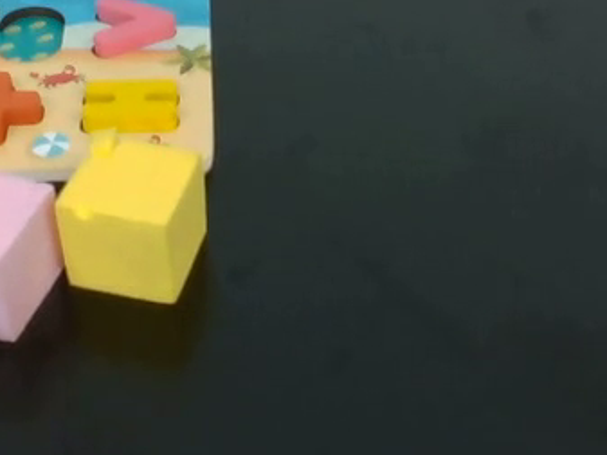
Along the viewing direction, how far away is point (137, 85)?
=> 16.2 inches.
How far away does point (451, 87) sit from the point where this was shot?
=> 17.5 inches.
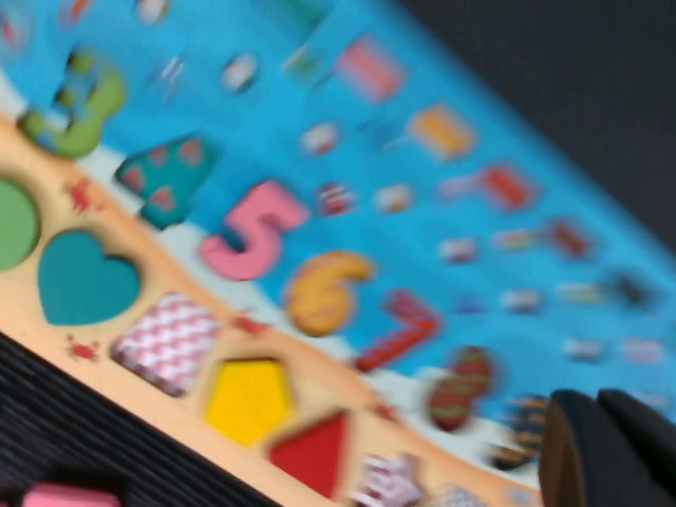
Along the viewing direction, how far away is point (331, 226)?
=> 11.5 inches.
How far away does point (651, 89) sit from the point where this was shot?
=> 12.8 inches.
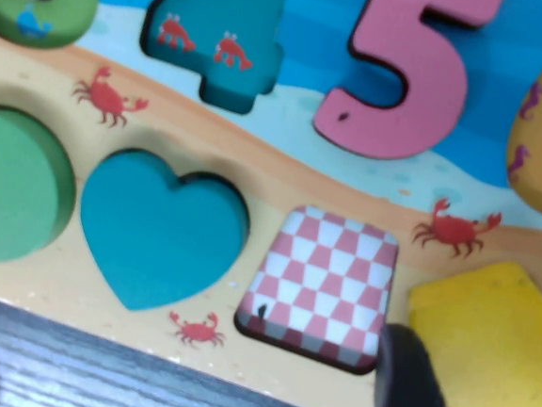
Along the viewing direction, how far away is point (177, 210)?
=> 4.9 inches.
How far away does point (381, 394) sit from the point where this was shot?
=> 3.4 inches.
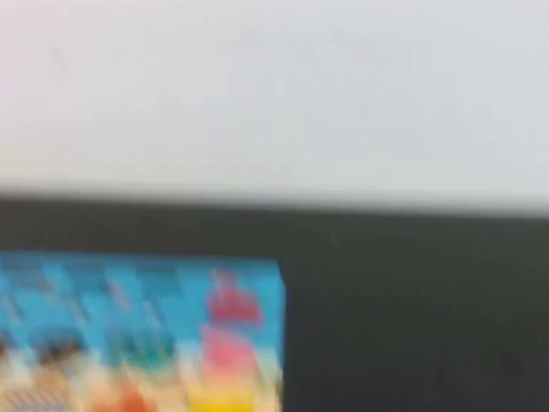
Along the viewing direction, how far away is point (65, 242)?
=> 24.6 inches.
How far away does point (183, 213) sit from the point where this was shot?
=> 26.4 inches.
